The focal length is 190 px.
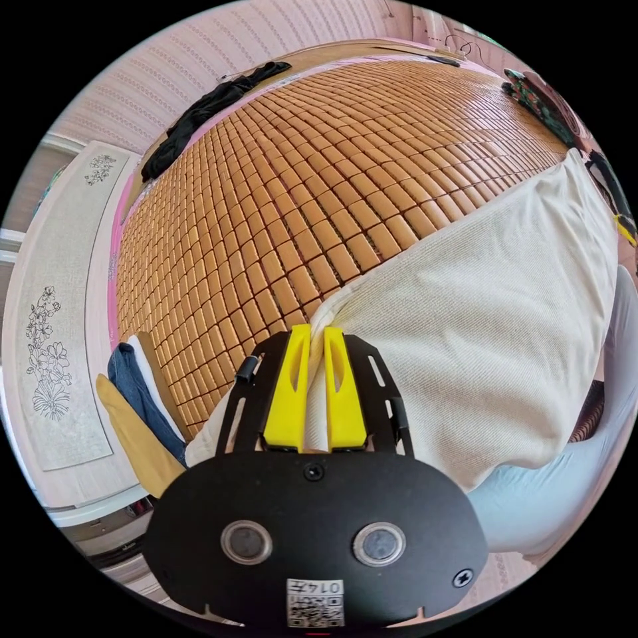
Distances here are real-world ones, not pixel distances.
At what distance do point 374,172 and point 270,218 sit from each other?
0.554 feet

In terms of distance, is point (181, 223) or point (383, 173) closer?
point (383, 173)

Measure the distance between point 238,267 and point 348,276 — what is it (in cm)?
16.3

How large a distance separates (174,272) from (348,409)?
417 millimetres

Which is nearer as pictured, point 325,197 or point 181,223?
point 325,197

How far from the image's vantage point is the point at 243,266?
25.4 centimetres

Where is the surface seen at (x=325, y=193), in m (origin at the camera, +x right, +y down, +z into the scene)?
(0.003, -0.188, 0.226)

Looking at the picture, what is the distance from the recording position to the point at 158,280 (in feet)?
1.050

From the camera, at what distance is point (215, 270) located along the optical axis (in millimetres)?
271

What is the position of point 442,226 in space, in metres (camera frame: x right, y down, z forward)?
(0.147, -0.121, 0.183)

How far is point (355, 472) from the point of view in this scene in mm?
45

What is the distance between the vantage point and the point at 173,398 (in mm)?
282

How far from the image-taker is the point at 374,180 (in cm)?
20.9

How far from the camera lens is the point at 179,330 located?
28.5 centimetres

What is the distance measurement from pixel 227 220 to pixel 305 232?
0.160 metres

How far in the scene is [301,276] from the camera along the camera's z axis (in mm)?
227

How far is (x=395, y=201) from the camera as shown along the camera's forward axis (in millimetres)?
200

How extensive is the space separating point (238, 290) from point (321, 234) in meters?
0.139

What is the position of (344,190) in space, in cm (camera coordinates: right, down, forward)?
(3.0, -18.8, 21.9)

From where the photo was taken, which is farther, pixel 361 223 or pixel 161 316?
pixel 161 316
